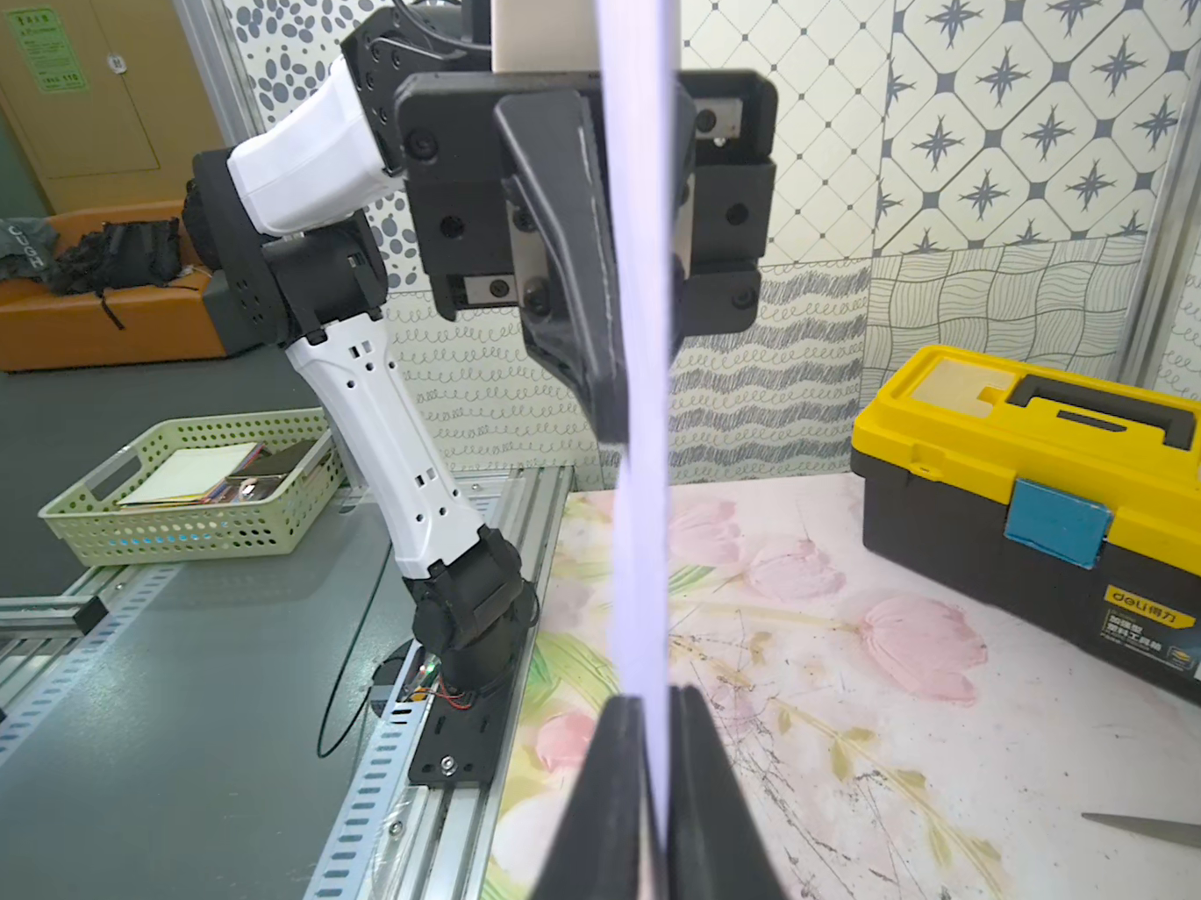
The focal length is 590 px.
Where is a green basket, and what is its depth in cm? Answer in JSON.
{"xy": [107, 534], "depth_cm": 71.5}
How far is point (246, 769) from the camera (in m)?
0.504
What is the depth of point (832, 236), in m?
0.685
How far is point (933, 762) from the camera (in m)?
0.460
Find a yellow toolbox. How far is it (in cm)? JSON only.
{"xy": [1183, 531], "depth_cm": 42.4}
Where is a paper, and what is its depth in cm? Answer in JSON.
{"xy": [183, 479], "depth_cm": 80.7}
